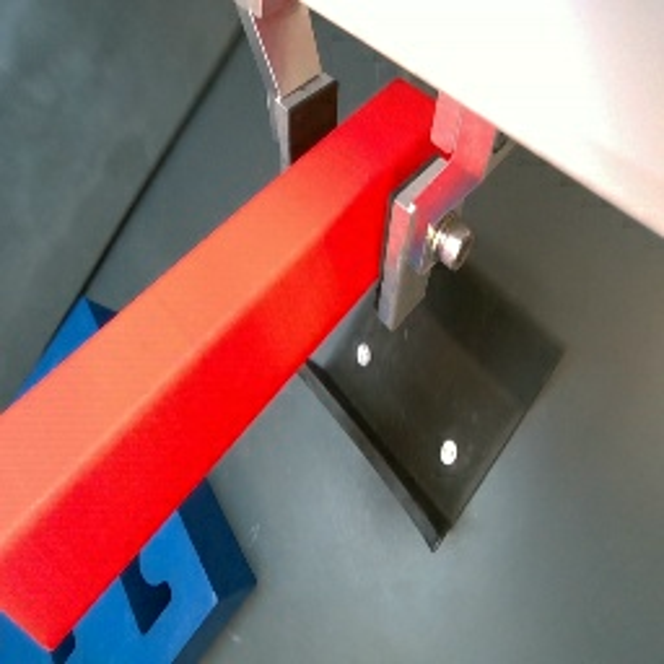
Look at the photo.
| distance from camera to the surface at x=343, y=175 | 12.8 centimeters |
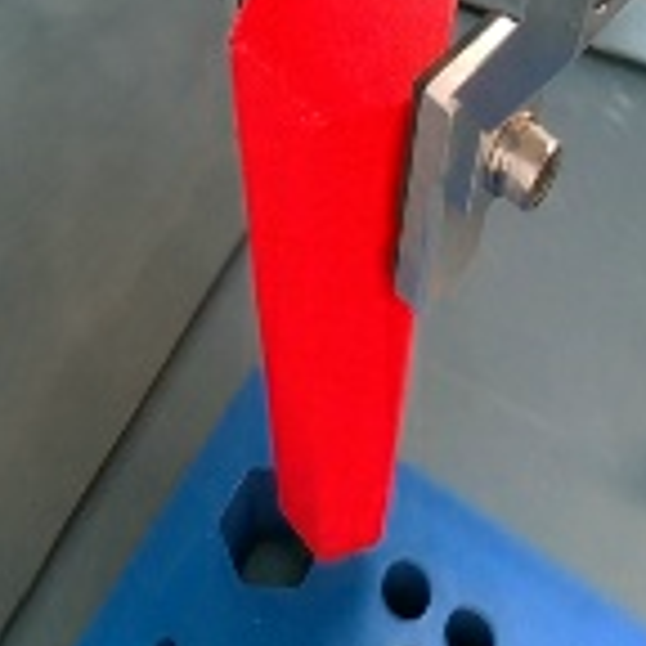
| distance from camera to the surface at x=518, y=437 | 35.9 centimeters |
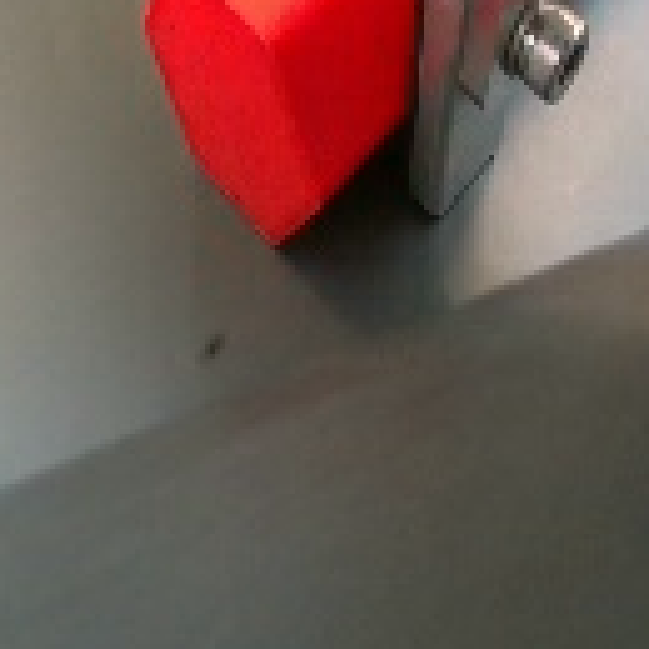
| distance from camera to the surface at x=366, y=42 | 11.6 centimeters |
